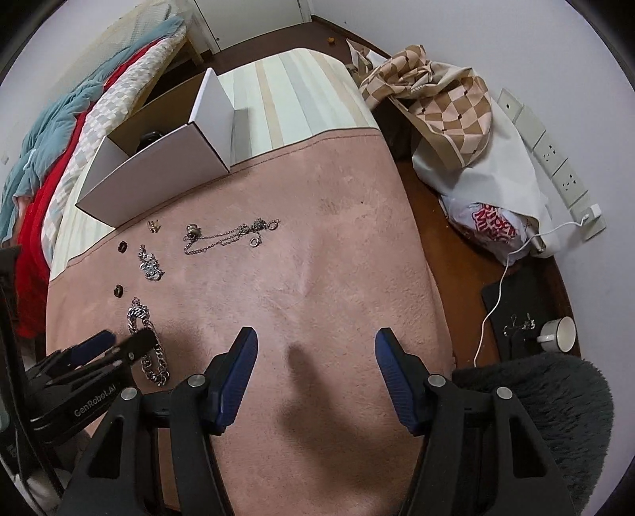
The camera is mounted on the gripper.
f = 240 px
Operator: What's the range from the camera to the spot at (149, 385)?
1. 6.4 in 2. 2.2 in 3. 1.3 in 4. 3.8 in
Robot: 1
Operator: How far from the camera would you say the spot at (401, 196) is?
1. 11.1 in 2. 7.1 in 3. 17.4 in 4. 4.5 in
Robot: 2
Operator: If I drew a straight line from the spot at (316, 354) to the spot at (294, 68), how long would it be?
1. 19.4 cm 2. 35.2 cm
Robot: 2
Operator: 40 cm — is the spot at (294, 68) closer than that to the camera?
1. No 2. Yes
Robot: 2
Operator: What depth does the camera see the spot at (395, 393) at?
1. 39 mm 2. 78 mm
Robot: 2
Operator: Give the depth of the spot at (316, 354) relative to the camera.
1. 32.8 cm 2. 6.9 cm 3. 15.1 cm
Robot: 3
